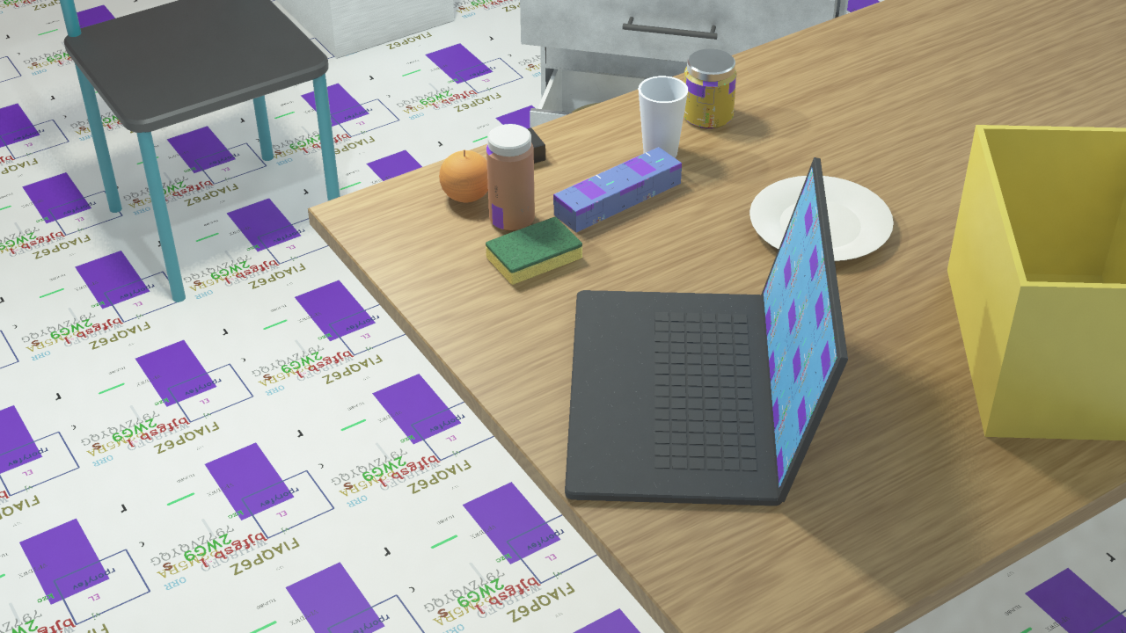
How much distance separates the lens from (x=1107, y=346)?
1.68 m

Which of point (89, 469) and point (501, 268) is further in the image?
point (89, 469)

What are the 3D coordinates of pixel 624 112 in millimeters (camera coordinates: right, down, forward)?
(89, -297, 2279)

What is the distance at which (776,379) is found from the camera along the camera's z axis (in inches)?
70.33

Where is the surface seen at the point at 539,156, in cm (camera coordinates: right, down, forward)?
(-3.2, -22.1, 217.7)

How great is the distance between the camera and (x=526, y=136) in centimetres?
199.3

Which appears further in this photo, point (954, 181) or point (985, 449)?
point (954, 181)

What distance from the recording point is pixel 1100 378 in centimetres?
170.6

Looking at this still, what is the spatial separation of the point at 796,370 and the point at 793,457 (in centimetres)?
10.5

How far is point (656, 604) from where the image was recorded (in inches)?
62.67

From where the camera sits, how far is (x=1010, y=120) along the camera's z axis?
2.26 m

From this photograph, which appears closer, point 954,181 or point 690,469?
point 690,469

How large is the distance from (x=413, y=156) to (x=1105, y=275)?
210.0 centimetres

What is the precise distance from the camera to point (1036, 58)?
7.828 feet

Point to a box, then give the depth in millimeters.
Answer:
(617, 189), 2074 millimeters

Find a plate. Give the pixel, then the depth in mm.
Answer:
(847, 213), 2084 mm

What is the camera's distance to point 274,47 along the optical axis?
3261mm

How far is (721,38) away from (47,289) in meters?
1.59

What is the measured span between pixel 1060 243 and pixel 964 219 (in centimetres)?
14.3
